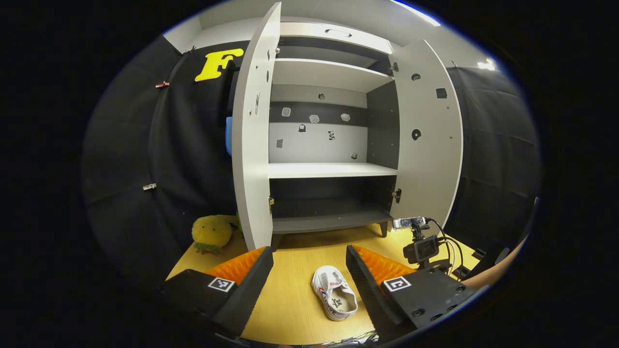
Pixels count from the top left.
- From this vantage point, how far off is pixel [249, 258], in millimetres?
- About 114mm.
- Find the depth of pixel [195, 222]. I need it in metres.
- Estimated at 0.439m.
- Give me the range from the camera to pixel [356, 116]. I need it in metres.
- 0.718m or so.
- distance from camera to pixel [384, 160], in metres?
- The depth is 0.603m.
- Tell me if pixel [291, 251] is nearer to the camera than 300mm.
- No.
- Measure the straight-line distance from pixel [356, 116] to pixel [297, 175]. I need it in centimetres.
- They're about 51.8cm apart.
